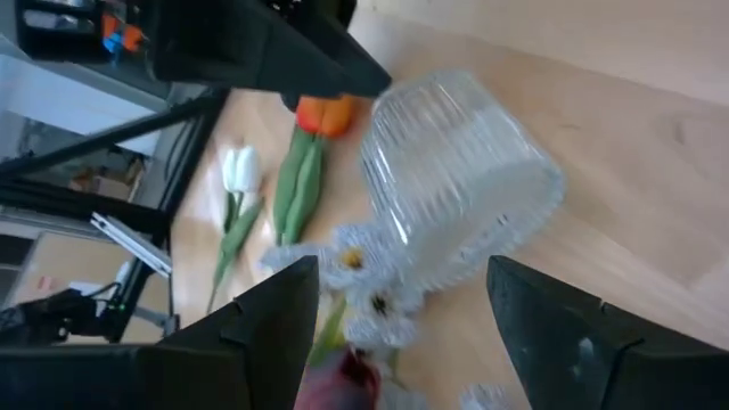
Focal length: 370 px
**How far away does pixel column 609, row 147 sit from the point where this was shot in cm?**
12.7

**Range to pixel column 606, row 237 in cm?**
12.1

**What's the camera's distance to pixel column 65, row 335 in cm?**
63.7

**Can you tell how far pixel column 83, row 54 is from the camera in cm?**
14.4

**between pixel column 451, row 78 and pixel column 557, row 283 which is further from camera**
pixel column 451, row 78

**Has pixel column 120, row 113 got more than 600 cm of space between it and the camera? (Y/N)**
N.

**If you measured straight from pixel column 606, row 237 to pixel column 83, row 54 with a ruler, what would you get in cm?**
20.5

